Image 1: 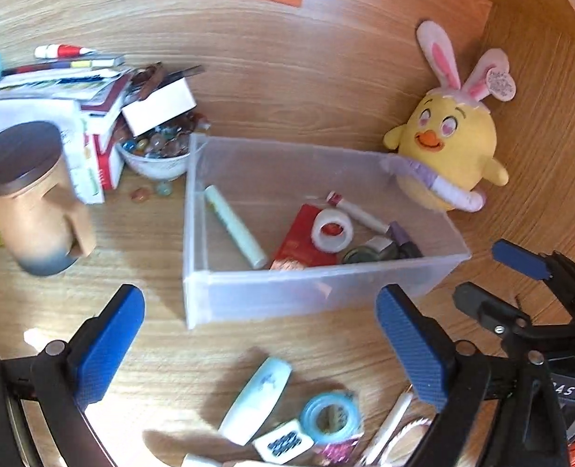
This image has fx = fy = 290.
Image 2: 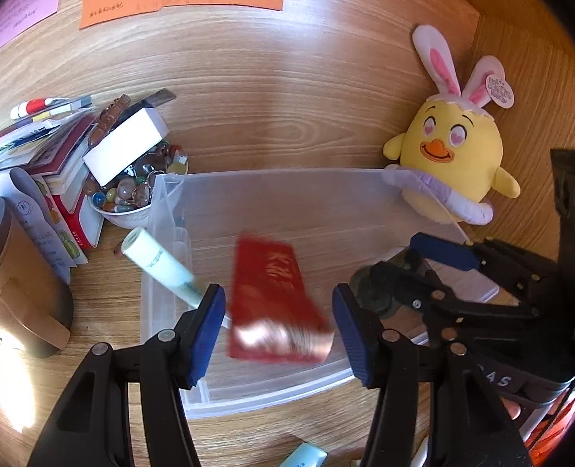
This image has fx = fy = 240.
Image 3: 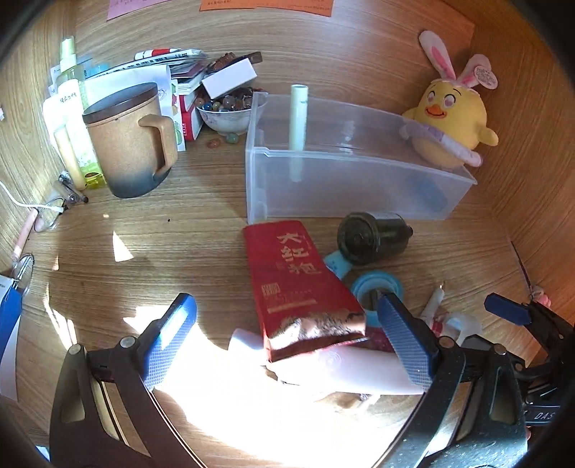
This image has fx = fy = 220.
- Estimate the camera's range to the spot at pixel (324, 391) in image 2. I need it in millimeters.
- 150 millimeters or so.
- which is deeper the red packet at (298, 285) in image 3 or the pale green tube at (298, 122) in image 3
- I think the pale green tube.
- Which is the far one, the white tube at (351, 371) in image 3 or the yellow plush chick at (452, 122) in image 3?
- Farther: the yellow plush chick
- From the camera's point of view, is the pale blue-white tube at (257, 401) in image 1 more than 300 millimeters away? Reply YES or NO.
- NO
